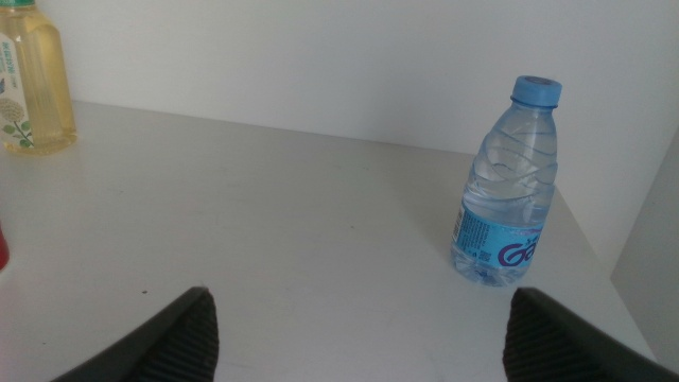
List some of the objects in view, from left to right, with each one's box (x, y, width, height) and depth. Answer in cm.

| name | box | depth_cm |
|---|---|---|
| yellow liquid bottle | [0, 0, 76, 155] | 51.1 |
| clear plastic water bottle | [451, 76, 110, 210] | 34.7 |

